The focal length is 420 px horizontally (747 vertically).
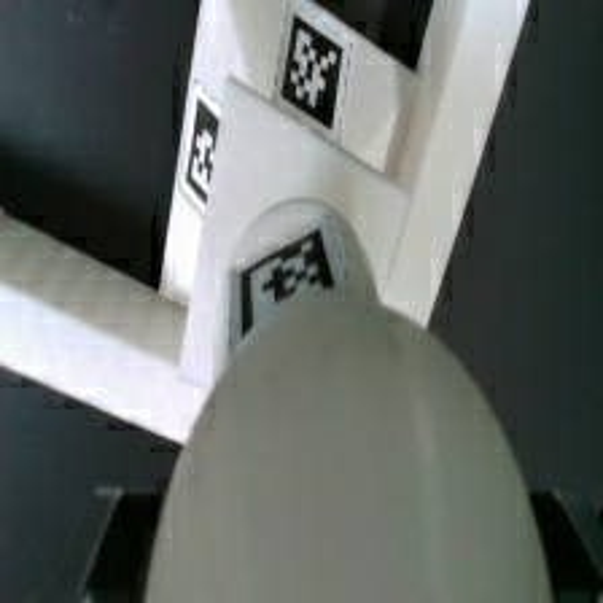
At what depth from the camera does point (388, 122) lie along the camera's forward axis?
0.166 meters

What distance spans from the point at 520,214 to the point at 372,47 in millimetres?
89

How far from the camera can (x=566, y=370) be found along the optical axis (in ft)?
0.740

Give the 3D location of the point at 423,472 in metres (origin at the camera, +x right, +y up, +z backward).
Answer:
(0.016, -0.013, -0.057)

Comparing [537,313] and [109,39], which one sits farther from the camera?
[537,313]

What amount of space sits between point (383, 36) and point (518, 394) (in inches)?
5.17

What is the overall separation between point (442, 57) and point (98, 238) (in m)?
0.146

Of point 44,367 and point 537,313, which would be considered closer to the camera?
point 44,367

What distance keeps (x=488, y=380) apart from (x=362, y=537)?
19.1cm

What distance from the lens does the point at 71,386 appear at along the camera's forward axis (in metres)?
0.164

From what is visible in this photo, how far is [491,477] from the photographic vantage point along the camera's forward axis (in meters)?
0.062

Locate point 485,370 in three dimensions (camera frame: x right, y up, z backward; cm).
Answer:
(9.3, -2.1, -22.1)

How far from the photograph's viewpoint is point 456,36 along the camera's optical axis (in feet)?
0.488

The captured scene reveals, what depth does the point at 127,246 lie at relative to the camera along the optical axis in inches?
7.31

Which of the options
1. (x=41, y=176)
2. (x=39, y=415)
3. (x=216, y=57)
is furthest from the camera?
(x=39, y=415)

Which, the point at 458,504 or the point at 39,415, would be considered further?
the point at 39,415

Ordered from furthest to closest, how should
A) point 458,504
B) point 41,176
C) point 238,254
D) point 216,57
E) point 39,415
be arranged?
point 39,415 → point 41,176 → point 216,57 → point 238,254 → point 458,504

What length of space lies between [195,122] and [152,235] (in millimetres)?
40

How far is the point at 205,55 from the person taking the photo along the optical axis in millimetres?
157

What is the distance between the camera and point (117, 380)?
0.544ft

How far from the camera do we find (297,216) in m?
0.107

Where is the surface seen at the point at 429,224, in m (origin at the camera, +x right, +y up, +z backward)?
(0.047, 0.016, -0.163)

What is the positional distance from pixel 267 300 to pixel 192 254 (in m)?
0.092
